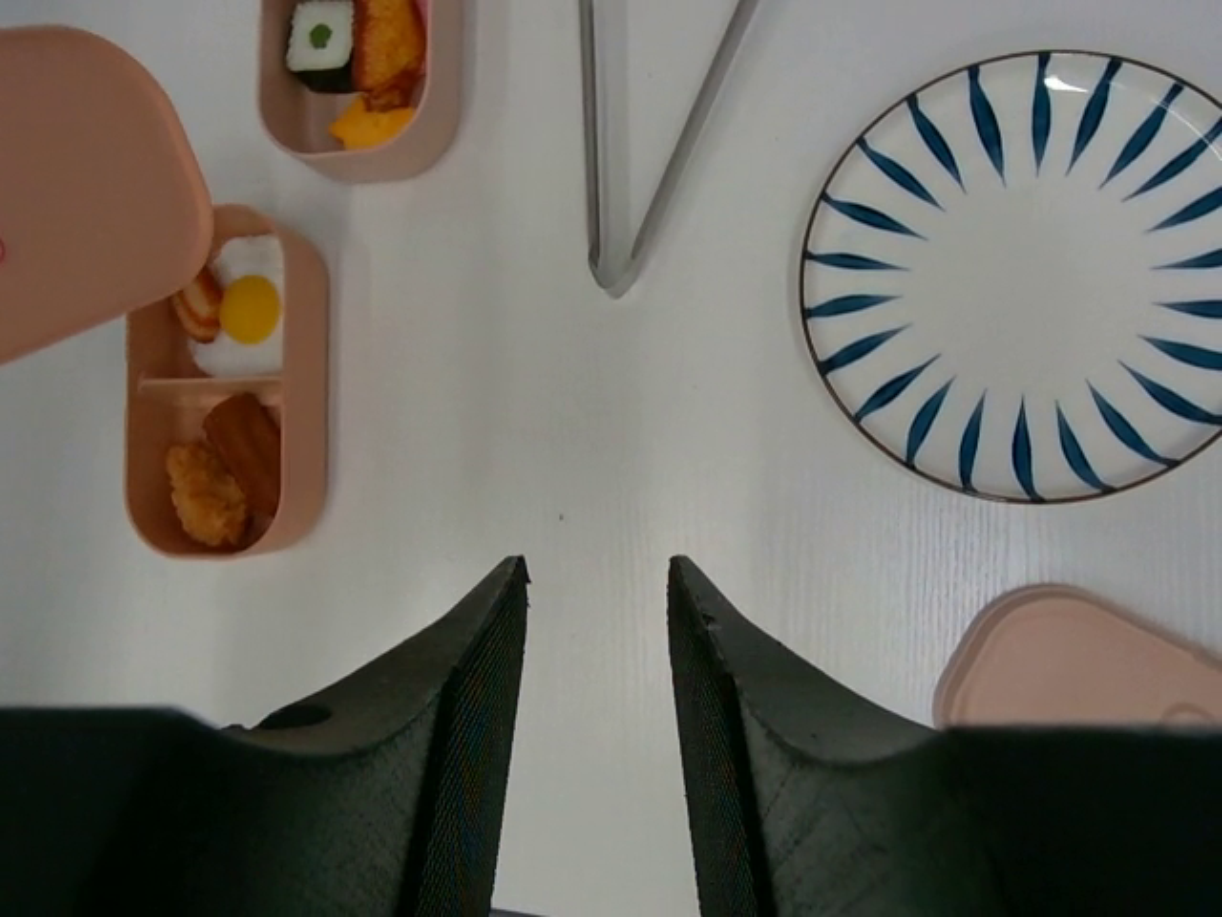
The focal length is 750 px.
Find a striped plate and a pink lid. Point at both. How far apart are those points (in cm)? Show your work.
Striped plate: at (1012, 258), depth ≈ 34.2 cm
Pink lid: at (104, 191), depth ≈ 27.9 cm
Difference across the image ≈ 37.7 cm
Depth difference = 34.2 - 27.9 = 6.3 cm
Distance = √(difference across the image² + depth difference²) = √(37.7² + 6.3²) = 38.2 cm
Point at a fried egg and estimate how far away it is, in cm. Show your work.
Pixel: (249, 266)
Edges: (237, 237), (237, 375)
Size in pixels = 375 - 237 = 138 px
Real size ≈ 8.0 cm
Distance = focal length · real size / size in pixels = 750 · 8.0 / 138 = 43.5 cm
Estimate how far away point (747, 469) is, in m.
0.372
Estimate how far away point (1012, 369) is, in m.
0.340
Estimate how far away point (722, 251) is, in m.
0.378
